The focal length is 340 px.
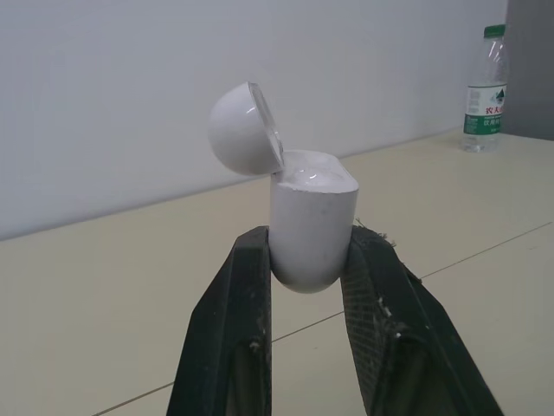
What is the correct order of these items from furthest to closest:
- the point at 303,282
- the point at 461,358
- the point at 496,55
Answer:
1. the point at 496,55
2. the point at 303,282
3. the point at 461,358

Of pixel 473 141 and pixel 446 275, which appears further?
pixel 473 141

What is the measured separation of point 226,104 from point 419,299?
0.056 metres

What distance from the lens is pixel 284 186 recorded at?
7.6 centimetres

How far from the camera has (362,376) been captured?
0.073m

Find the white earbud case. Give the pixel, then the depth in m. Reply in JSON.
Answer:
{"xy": [313, 217], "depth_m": 0.075}

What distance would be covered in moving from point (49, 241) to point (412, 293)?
56.6 cm

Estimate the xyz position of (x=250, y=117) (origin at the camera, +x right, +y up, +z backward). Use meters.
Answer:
(-0.006, 0.019, -0.070)

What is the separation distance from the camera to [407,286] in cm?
6.7

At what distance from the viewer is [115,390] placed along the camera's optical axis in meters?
0.245

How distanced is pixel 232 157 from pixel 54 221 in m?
0.595

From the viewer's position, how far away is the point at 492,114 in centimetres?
61.9

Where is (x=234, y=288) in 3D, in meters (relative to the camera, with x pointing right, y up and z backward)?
(-0.009, -0.016, -0.068)

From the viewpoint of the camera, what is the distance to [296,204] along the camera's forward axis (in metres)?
0.075

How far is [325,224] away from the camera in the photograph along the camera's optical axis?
0.250 feet

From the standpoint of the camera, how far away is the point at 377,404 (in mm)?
67

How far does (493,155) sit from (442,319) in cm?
68.7
